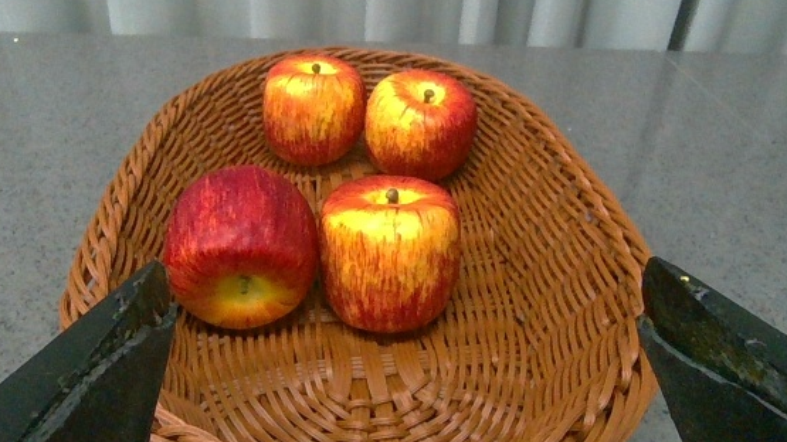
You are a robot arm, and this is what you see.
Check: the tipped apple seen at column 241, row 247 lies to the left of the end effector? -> Yes
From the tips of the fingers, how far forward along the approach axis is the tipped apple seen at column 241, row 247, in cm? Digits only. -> 10.1
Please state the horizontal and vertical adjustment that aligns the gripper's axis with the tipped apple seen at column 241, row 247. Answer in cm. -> left by 5.0, down by 8.0
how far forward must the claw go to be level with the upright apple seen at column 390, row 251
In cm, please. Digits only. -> 10.6
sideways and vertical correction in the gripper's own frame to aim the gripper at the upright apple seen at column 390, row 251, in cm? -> right by 1.1, down by 8.6
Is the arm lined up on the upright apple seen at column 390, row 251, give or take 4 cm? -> No
